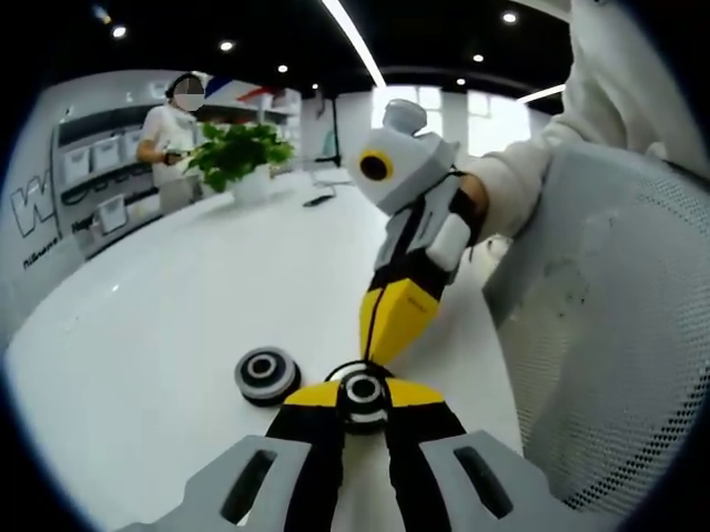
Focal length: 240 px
What's the distance to the surface at 416,297 from the camera position?
A) 12.5 cm
B) 1.3 cm
C) 2.7 cm
D) 5.8 cm
A

Which lies at the greater depth: the surface at 373,409 or the surface at 478,93?
A) the surface at 373,409
B) the surface at 478,93
B

Say whether the surface at 242,255 sits closer to the lens than the surface at 337,314 does.
A) No
B) Yes
A

